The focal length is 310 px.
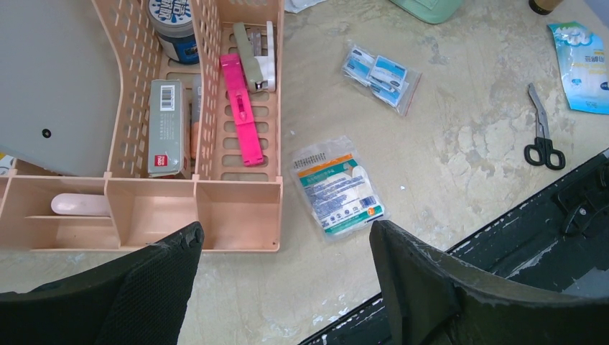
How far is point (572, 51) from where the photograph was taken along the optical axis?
1.701ft

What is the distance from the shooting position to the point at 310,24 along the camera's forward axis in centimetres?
47.5

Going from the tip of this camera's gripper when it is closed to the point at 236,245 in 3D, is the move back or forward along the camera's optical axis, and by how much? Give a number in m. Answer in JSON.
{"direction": "forward", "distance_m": 0.212}

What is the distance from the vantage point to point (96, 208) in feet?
1.014

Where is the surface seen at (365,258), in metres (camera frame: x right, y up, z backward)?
(0.069, -0.102, -0.379)

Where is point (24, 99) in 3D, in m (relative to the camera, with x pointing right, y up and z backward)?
(-0.225, 0.060, -0.242)

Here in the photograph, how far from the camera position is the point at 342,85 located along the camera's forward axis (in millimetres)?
450

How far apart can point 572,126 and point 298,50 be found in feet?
1.459

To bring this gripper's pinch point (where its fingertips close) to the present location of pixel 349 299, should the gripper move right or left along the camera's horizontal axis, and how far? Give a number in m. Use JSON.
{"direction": "right", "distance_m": 0.055}

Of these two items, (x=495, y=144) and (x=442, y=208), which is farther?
(x=495, y=144)

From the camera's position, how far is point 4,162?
0.326 m

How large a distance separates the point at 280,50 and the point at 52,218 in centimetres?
27.6

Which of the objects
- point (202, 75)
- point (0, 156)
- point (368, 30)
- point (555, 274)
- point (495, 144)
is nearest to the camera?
point (202, 75)

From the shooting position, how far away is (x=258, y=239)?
365mm

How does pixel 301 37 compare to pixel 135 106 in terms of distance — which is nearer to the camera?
pixel 135 106

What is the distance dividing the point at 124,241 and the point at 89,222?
45 millimetres

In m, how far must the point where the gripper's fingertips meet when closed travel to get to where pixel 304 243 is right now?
0.234

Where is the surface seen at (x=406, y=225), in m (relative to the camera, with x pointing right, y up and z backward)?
(0.126, -0.064, -0.399)

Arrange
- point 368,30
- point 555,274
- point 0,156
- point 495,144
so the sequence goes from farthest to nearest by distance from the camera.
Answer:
point 368,30 > point 495,144 > point 555,274 > point 0,156

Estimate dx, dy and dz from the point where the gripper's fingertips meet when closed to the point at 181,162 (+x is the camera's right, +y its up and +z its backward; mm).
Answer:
(-127, 38, -177)

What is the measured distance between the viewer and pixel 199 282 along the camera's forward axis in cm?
34.7

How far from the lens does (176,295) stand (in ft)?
0.387

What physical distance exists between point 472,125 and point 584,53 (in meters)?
0.266

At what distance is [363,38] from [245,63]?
19.8 cm

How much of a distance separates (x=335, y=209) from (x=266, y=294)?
0.419 ft

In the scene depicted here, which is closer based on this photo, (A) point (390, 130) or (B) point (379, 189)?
(B) point (379, 189)

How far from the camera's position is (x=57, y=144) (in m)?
0.267
